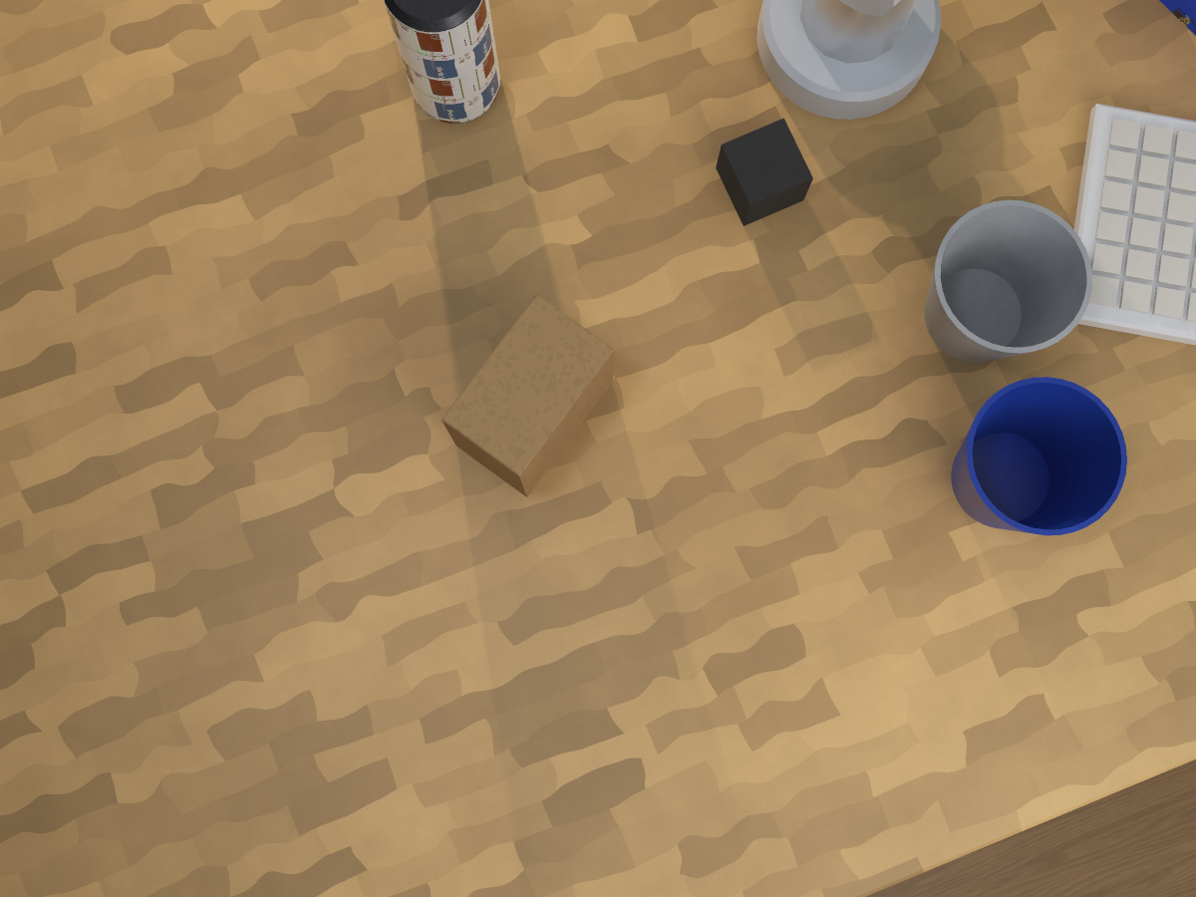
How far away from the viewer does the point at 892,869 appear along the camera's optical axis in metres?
0.82

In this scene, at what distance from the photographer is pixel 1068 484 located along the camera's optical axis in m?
0.82

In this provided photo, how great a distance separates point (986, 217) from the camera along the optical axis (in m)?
0.81

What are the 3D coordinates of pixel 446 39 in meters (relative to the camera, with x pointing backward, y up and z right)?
(-0.769, 0.209, -0.078)

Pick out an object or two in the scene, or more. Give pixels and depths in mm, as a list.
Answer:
- block [763, 171]: 842 mm

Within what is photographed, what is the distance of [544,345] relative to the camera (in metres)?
0.78

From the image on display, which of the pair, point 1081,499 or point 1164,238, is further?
point 1164,238

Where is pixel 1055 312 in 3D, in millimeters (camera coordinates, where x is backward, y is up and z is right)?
(-818, 74, 249)

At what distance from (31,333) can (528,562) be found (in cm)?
31.7

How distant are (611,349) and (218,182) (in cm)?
27.3

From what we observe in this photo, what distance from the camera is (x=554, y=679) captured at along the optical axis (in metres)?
0.84

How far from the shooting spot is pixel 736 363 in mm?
865

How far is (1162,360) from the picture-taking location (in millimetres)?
866

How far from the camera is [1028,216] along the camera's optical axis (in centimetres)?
80.3

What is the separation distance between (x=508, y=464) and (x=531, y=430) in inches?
0.85

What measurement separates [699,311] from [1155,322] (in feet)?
0.85

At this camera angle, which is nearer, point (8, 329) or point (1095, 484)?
point (1095, 484)
